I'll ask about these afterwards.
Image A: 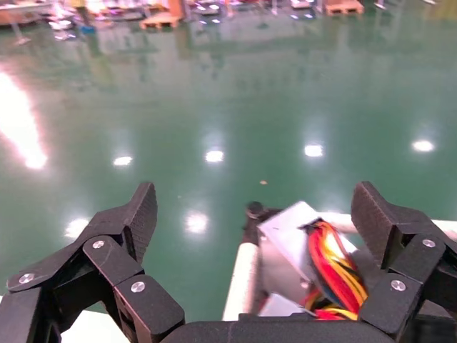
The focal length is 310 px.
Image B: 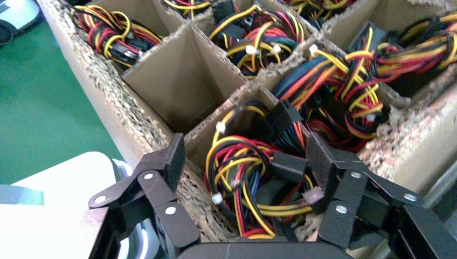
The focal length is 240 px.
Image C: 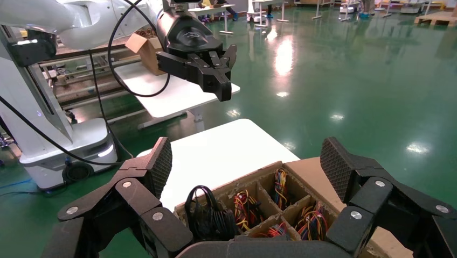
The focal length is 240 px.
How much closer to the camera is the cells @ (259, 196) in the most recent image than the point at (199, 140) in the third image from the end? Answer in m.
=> 1.94
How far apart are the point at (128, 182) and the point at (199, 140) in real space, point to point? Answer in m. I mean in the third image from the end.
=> 0.65
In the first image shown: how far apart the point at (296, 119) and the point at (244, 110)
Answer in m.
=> 0.49
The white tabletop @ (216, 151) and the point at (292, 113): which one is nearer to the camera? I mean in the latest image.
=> white tabletop @ (216, 151)
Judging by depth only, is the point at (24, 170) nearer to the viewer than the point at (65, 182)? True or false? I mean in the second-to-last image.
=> False
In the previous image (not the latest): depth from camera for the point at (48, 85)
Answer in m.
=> 1.22
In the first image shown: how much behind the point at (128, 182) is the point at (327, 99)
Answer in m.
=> 0.87
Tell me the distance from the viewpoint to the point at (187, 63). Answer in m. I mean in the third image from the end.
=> 4.23
